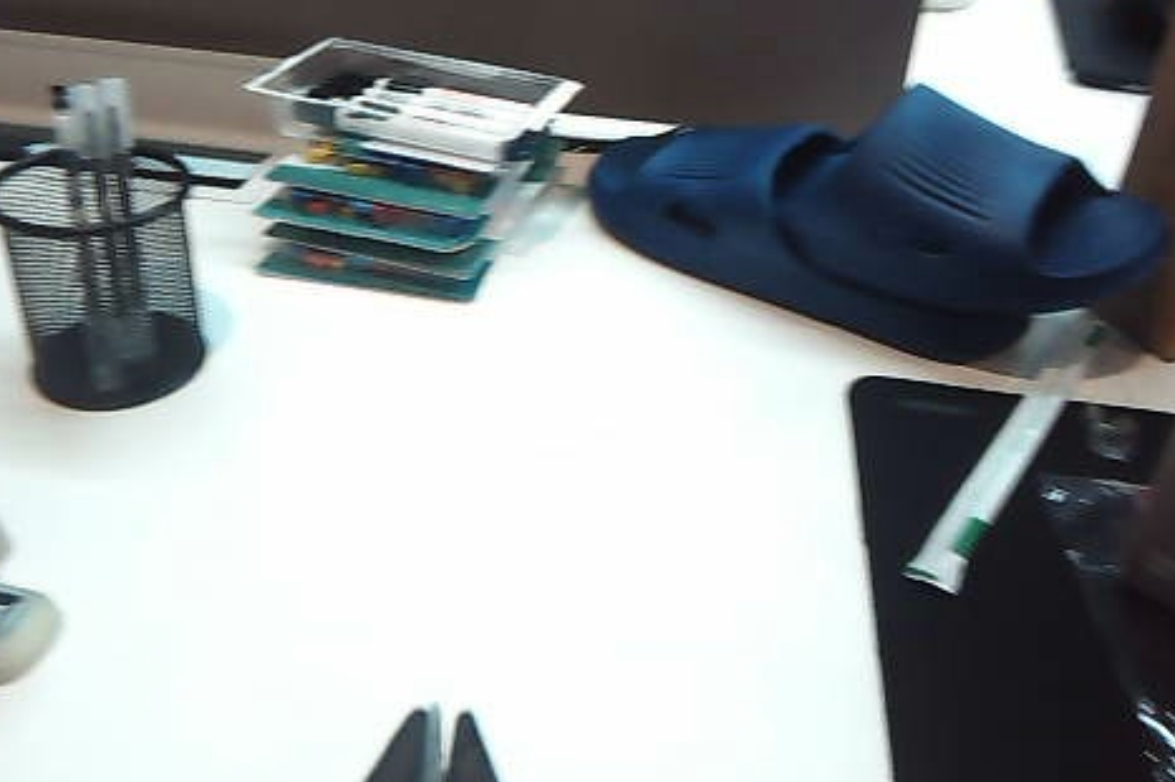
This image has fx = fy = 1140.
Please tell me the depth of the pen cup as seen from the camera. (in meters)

Roughly 0.496 meters from the viewpoint.

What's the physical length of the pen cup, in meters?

It comes to about 0.118 meters.

